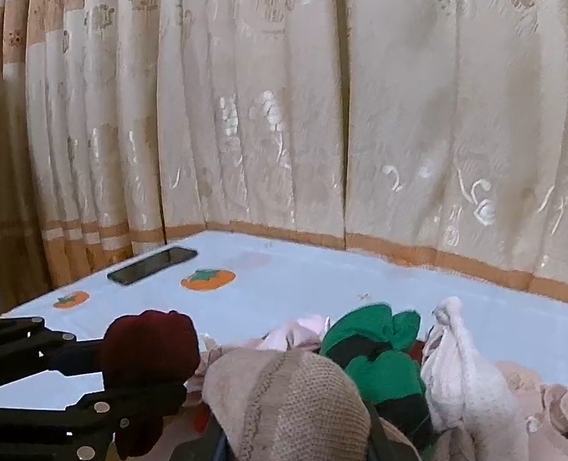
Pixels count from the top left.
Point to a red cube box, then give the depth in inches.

no red cube box in view

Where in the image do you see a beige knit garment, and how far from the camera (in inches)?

292,431, 3.4 inches

